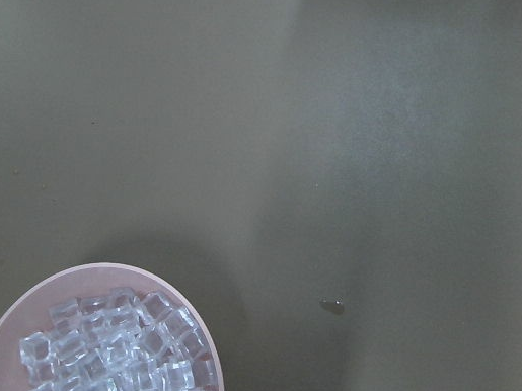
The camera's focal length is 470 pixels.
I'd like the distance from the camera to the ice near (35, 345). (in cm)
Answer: 39.8 cm
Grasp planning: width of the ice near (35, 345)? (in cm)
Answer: 2.5 cm
